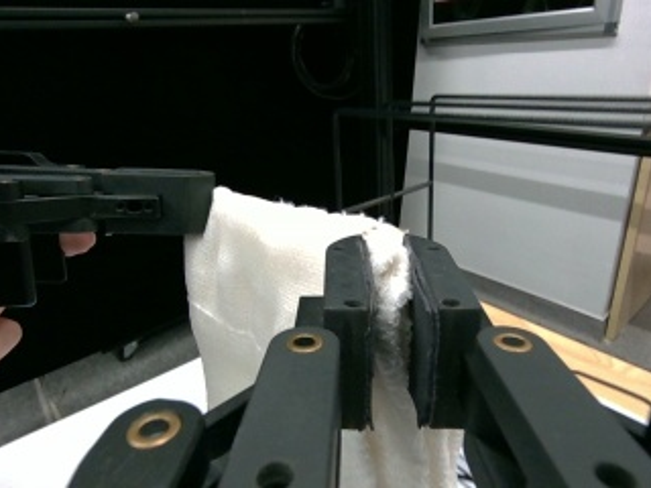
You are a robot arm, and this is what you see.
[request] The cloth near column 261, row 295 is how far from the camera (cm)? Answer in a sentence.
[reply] The estimated depth of the cloth near column 261, row 295 from the camera is 15.9cm.
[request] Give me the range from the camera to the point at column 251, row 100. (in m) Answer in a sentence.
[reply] The distance from the camera to the point at column 251, row 100 is 1.379m.
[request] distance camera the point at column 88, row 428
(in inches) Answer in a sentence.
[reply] The distance from the camera to the point at column 88, row 428 is 15.9in.
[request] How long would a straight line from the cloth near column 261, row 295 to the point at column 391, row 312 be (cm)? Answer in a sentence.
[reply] Measured in 3D, the distance from the cloth near column 261, row 295 to the point at column 391, row 312 is 7.7cm.
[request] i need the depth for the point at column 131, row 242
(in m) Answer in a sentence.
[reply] The distance from the camera to the point at column 131, row 242 is 1.402m.
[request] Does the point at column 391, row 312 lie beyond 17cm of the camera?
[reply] No.
